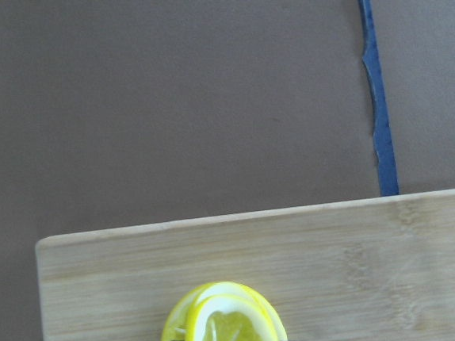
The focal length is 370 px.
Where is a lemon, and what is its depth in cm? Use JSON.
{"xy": [226, 327], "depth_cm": 15.0}
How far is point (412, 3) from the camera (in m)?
0.206
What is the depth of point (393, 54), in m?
0.204
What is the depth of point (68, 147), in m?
0.201
